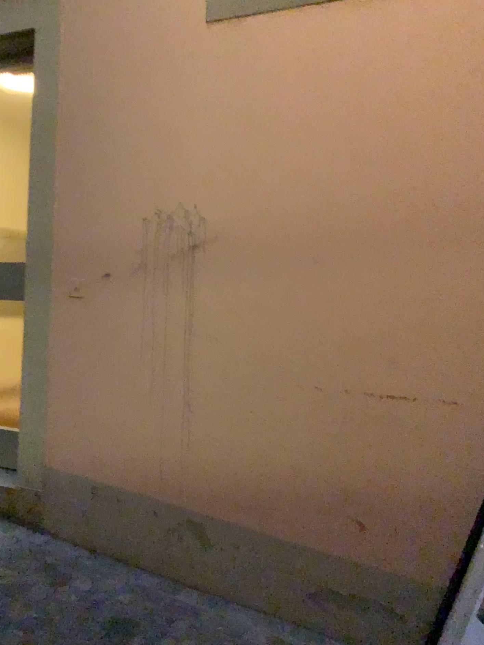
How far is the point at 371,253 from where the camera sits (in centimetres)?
201

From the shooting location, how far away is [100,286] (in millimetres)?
2492

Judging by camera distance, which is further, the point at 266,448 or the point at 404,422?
the point at 266,448

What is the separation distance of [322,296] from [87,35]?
1.68 m

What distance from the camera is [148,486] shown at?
240cm

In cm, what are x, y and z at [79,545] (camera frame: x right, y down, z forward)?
(-74, 102, 251)

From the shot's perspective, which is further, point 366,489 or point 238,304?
point 238,304

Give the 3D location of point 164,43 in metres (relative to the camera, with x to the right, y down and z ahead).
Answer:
(-0.34, -1.22, 2.37)

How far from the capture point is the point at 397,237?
1.98m

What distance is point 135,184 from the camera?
241 centimetres

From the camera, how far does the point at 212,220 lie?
2.26 metres

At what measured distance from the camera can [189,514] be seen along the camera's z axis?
2317 millimetres

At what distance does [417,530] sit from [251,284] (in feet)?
3.59

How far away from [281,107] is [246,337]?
922mm

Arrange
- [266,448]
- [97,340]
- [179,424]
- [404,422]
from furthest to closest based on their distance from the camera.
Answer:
[97,340], [179,424], [266,448], [404,422]

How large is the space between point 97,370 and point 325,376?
1.06 meters

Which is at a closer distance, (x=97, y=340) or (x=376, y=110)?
(x=376, y=110)

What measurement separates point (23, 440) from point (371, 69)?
2.22 meters

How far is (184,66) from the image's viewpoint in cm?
230

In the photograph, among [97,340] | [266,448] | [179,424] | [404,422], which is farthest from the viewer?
[97,340]

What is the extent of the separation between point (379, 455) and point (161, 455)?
3.05ft

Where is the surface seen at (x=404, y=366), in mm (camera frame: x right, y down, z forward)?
(586, 157, 1969)

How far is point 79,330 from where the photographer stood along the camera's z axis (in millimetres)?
2531
